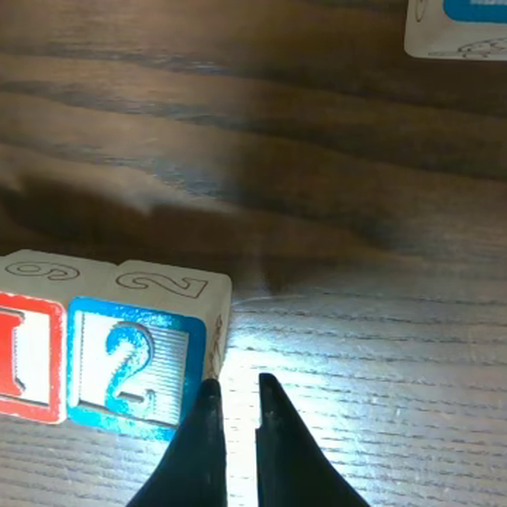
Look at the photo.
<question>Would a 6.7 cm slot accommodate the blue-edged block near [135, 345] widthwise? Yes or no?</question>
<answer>Yes</answer>
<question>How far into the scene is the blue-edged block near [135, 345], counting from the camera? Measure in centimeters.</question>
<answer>9.2 cm</answer>
